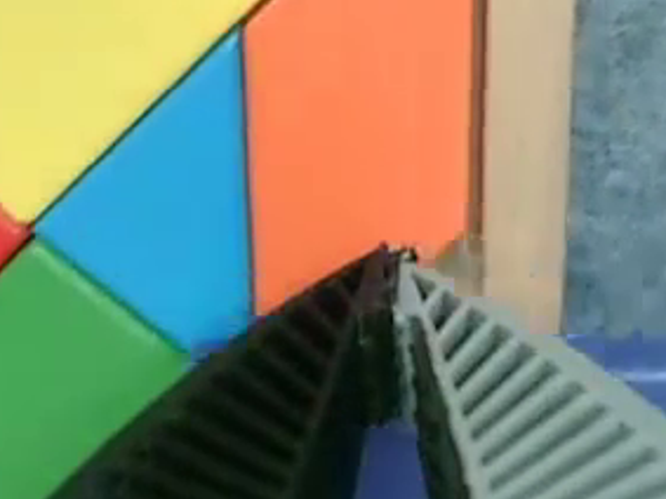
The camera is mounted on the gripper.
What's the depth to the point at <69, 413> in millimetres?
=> Maybe 136 mm.
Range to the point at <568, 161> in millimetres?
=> The camera is 124 mm from the point at <568, 161>.
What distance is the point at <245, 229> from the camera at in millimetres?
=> Roughly 127 mm from the viewpoint.
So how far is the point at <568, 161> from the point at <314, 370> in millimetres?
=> The distance is about 39 mm.
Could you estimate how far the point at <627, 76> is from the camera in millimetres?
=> The depth is 127 mm.
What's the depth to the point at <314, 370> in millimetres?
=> The depth is 112 mm.
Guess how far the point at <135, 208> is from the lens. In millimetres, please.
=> Its depth is about 126 mm.
